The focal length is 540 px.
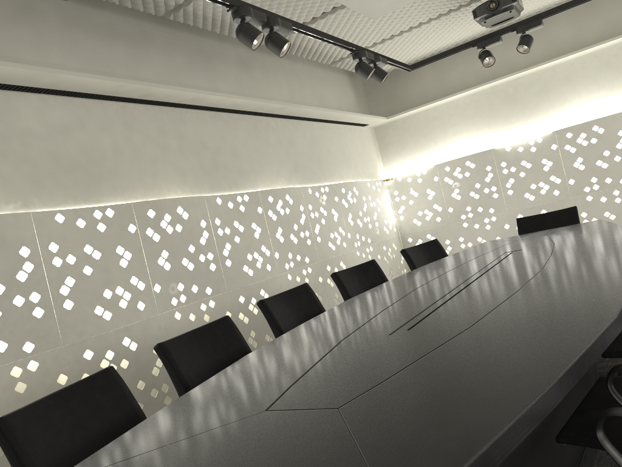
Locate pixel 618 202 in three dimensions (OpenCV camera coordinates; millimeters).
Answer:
(2869, -292, 5033)

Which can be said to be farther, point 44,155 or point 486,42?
point 486,42

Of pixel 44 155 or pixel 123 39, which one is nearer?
pixel 44 155

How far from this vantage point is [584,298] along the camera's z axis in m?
1.43

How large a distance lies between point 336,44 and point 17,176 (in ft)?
6.24

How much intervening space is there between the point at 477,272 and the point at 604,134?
3.32 metres

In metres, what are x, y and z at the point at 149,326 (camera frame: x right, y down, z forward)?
(-0.89, 0.51, 2.96)

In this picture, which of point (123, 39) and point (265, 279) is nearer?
point (123, 39)

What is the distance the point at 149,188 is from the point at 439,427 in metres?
2.75

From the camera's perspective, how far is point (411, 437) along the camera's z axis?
2.70 feet

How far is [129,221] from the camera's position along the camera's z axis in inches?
119

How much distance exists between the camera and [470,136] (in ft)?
18.6

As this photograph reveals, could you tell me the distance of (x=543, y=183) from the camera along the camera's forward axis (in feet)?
17.6

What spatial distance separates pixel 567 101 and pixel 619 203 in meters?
1.07

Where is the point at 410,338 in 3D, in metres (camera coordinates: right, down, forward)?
(0.27, 0.28, 1.46)

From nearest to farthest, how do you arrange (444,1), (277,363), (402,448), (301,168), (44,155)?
(402,448) → (277,363) → (44,155) → (444,1) → (301,168)

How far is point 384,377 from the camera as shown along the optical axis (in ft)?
3.80

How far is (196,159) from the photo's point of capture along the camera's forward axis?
365cm

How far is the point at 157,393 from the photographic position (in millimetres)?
2938

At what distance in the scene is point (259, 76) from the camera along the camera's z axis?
4.48 m

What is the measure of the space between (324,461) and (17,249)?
2143mm

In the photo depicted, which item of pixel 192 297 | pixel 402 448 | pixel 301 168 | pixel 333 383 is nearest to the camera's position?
pixel 402 448

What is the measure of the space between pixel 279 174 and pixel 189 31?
49.9 inches
